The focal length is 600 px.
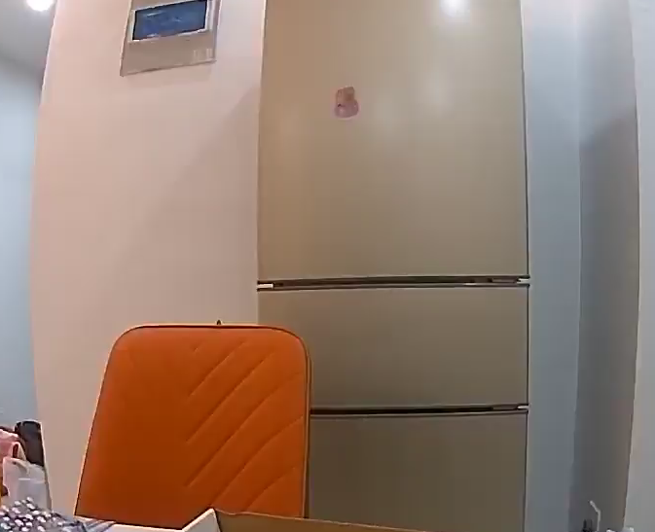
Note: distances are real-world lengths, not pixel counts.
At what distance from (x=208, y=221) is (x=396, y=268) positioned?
768mm

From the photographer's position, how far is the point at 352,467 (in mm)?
1116

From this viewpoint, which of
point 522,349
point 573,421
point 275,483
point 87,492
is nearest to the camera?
point 275,483

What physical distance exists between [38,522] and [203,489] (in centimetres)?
27.8

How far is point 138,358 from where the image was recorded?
80.9cm

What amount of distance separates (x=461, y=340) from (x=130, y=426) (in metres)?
0.620

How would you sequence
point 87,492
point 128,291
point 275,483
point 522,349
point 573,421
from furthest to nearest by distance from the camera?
1. point 128,291
2. point 573,421
3. point 522,349
4. point 87,492
5. point 275,483

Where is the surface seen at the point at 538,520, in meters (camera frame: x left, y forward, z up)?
(-0.610, 1.554, -0.739)

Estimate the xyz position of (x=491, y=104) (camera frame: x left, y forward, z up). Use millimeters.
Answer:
(-303, 1108, 323)

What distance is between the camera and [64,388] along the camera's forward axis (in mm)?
1775

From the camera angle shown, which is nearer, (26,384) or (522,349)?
(522,349)

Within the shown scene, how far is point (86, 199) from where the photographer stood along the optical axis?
5.821 feet

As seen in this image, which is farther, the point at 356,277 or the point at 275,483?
the point at 356,277

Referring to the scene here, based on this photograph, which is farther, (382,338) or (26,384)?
(26,384)

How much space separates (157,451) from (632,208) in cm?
104.6

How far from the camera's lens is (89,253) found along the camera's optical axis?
69.53 inches

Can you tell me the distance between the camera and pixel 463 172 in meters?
1.108

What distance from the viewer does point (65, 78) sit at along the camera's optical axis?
180.8cm

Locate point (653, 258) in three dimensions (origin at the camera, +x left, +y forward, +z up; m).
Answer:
(-0.669, 1.115, 0.038)

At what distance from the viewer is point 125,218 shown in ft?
5.740

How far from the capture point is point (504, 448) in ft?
3.521

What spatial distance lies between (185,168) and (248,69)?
34.1 cm

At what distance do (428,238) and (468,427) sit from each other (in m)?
0.368
